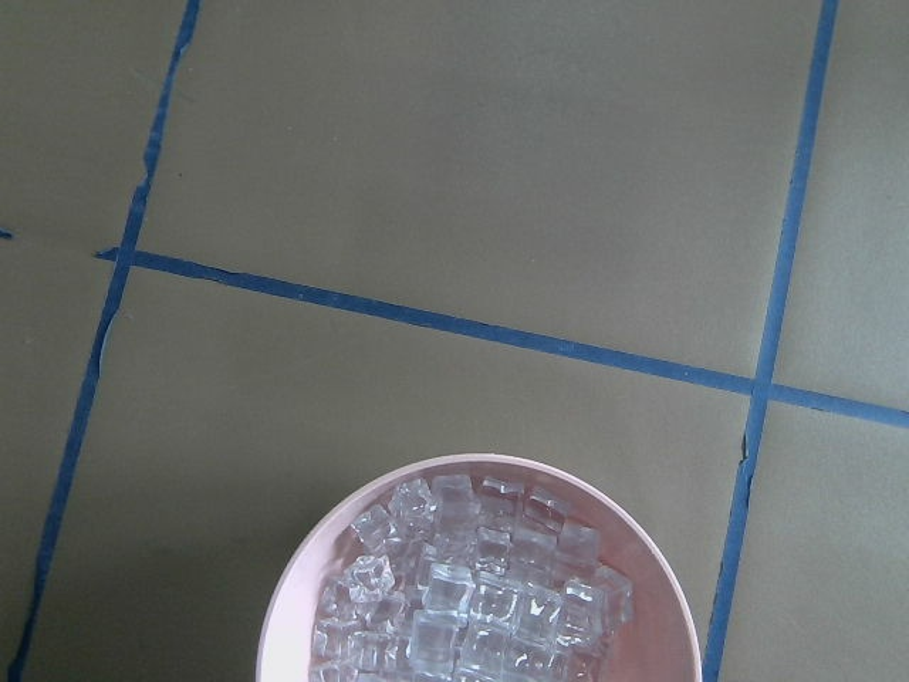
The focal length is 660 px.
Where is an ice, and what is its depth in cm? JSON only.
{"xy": [367, 576], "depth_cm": 34.6}
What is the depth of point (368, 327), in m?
0.410
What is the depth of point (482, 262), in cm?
41.3
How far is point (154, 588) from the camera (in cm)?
39.8
